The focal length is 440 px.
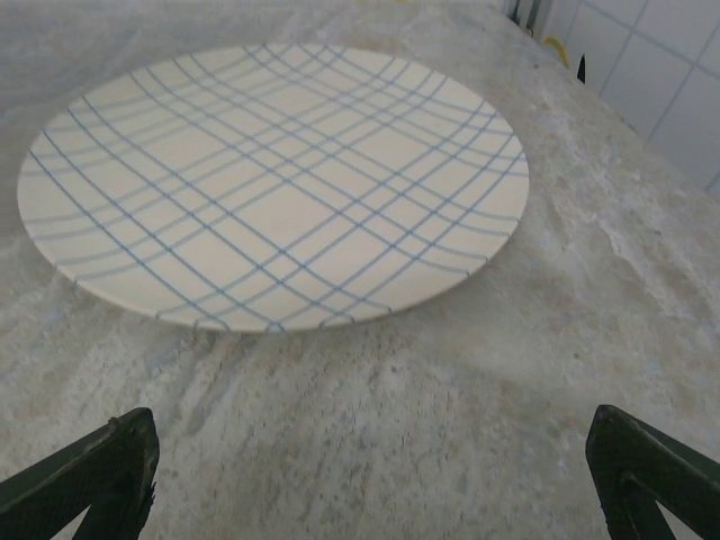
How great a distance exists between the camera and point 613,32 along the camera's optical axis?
1.275ft

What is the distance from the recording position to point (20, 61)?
30.8 centimetres

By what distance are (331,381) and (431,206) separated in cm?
10.2

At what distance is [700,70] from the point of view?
0.313 m

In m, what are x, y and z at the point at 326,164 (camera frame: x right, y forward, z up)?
(-0.020, 0.233, 0.056)

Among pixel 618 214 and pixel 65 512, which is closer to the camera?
pixel 65 512

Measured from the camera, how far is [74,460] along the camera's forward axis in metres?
0.070

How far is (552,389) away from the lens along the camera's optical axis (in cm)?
15.6

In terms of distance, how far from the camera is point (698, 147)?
0.317 metres

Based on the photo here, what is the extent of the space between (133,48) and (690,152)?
16.82 inches

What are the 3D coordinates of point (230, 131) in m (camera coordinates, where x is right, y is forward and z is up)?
(-0.076, 0.250, 0.079)

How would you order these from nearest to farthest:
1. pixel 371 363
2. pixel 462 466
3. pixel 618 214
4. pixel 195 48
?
pixel 462 466 → pixel 371 363 → pixel 618 214 → pixel 195 48

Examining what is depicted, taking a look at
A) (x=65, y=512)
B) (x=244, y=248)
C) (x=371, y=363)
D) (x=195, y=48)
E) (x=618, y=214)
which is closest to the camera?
(x=65, y=512)

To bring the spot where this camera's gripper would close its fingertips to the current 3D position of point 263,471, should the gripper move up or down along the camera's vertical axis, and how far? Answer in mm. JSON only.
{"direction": "down", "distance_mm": 26}

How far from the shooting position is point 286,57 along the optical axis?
12.29 inches

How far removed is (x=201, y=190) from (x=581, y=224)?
0.188 m

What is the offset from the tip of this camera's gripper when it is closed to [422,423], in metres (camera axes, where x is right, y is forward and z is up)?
(0.017, 0.050, -0.016)

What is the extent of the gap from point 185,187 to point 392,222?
0.102 m

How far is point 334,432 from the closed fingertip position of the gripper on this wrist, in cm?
5.0

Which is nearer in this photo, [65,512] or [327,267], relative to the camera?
[65,512]

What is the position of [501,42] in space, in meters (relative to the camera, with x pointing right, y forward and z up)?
(0.121, 0.387, 0.203)

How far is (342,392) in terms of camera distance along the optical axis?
0.494 ft

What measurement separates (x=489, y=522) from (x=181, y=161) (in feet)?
0.688

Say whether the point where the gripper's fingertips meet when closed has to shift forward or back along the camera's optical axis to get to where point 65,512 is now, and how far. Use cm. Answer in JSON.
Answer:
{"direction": "back", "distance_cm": 2.7}

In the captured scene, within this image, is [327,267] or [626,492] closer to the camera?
[626,492]

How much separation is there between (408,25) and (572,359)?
1.165 feet

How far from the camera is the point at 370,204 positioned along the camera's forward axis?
0.697ft
